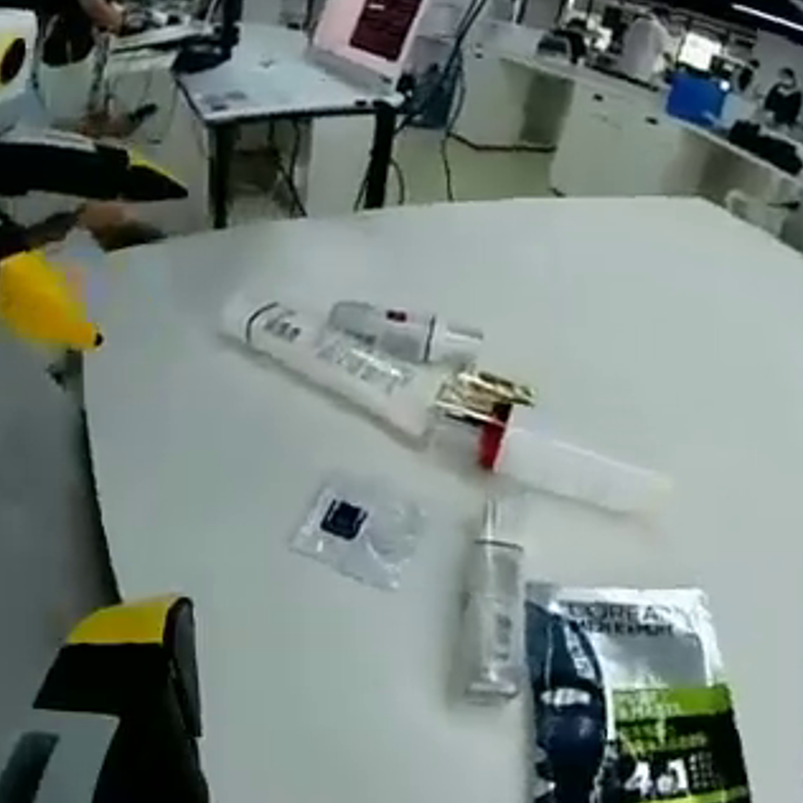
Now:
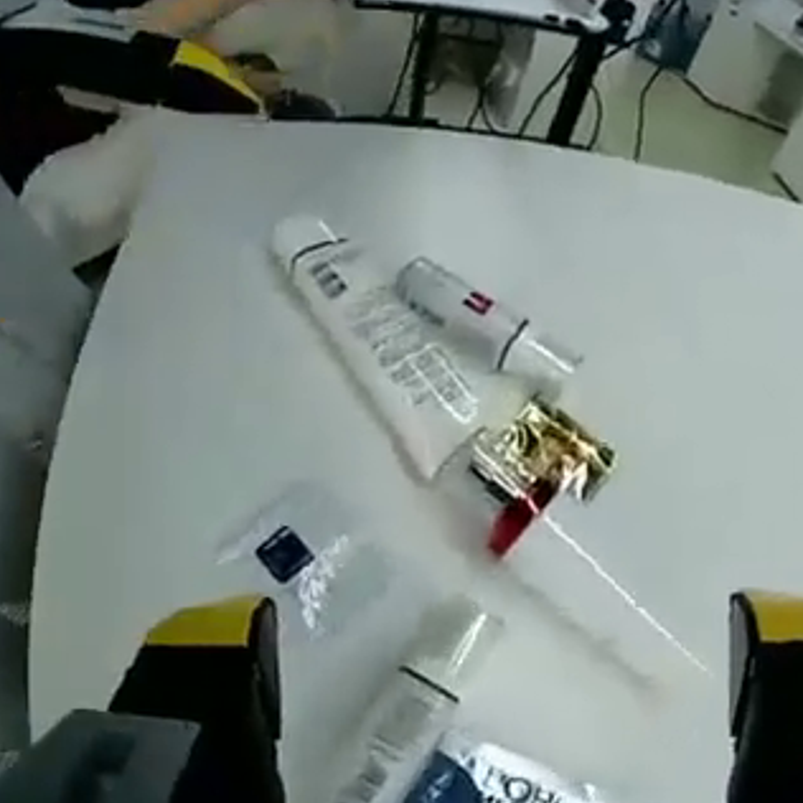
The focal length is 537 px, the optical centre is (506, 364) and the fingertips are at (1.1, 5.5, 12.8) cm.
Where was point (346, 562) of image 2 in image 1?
[386, 513]
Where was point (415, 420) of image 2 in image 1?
[391, 403]
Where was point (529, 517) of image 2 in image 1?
[501, 431]
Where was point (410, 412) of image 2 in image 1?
[385, 399]
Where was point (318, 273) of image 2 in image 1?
[273, 327]
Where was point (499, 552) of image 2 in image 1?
[489, 465]
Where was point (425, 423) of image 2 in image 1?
[399, 402]
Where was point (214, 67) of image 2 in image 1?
[160, 169]
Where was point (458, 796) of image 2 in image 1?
[562, 633]
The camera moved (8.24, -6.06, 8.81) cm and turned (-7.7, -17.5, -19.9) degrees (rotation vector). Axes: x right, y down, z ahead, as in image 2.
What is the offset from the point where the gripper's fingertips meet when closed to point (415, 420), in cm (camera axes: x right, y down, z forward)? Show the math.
In image 1: (391, 403)
Lens distortion: small
With the camera's turn undone = (391, 403) rotated by (7.7, 17.5, 19.9) degrees = (560, 319)
Disparity in x = 560 - 415 = 145 px
Pixels from centre = 560 - 506 = 54 px
Depth = (focal length * move right - pixels from centre * move ahead) / disparity = (537 * 8.24 - 54 * 8.81) / 145 = (4424.88 - 475.74) / 145 = 3949.14 / 145 = 27.2 cm
Right of the camera = (x - centre x) * depth / focal length = (415 - 506) * 27.2 / 537 = -4.6 cm
Down from the camera = (y - centre y) * depth / focal length = (420 - 364) * 27.2 / 537 = 2.8 cm
Offset = (right, down, depth) - fingertips = (-4.6, 2.8, 27.2) - (1.1, 5.5, 12.8) = (-5.7, -2.7, 14.4) cm
If I closed now, would that point be between the fingertips? no
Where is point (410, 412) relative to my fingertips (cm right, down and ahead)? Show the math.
In image 1: (385, 399)
Lens distortion: small
With the camera's turn undone = (385, 399) rotated by (7.7, 17.5, 19.9) degrees = (556, 313)
Disparity in x = 556 - 410 = 146 px
Pixels from centre = 556 - 506 = 50 px
Depth = (focal length * move right - pixels from centre * move ahead) / disparity = (537 * 8.24 - 50 * 8.81) / 146 = (4424.88 - 440.5) / 146 = 3984.38 / 146 = 27.3 cm
Right of the camera = (x - centre x) * depth / focal length = (410 - 506) * 27.3 / 537 = -4.9 cm
Down from the camera = (y - centre y) * depth / focal length = (412 - 364) * 27.3 / 537 = 2.4 cm
Offset = (right, down, depth) - fingertips = (-4.9, 2.4, 27.3) - (1.1, 5.5, 12.8) = (-6.0, -3.1, 14.5) cm
If I closed now, would that point be between the fingertips? no
